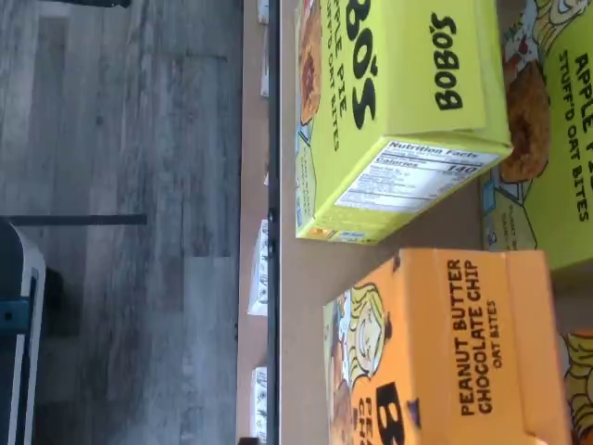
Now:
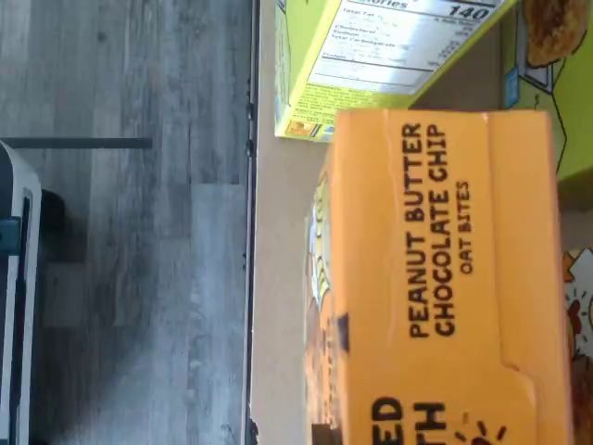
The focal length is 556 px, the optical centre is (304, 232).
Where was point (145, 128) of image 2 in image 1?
[141, 205]
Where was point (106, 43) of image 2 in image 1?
[103, 126]
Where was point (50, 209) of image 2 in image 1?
[51, 286]
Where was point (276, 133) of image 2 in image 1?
[297, 235]
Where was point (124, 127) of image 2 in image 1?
[120, 204]
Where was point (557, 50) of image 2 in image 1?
[525, 172]
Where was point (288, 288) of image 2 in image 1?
[310, 368]
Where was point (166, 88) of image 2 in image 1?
[160, 168]
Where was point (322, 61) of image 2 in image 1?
[348, 193]
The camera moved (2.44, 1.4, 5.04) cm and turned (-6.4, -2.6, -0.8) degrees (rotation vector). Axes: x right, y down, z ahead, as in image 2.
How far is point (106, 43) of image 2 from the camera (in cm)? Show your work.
Match in image 1: (103, 126)
Lens distortion: small
Corrected for the turn = (103, 126) rotated by (6.4, 2.6, 0.8) degrees = (128, 59)
Shift in x = 128 - 106 = 22 px
Pixels from centre = 128 - 304 = -176 px
Depth = (focal length × move right - pixels from centre × move ahead) / shift = (556 × 2.44 - (-176) × 5.04) / 22 = (1356.64 - (-887.04)) / 22 = 2243.68 / 22 = 102.0 cm
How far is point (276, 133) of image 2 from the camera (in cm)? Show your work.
Match in image 1: (297, 235)
Lens distortion: small
Corrected for the turn = (297, 235) rotated by (6.4, 2.6, 0.8) degrees = (323, 173)
Shift in x = 323 - 276 = 47 px
Pixels from centre = 323 - 304 = 19 px
Depth = (focal length × move right - pixels from centre × move ahead) / shift = (556 × 2.44 - 19 × 5.04) / 47 = (1356.64 - 95.76) / 47 = 1260.88 / 47 = 26.8 cm
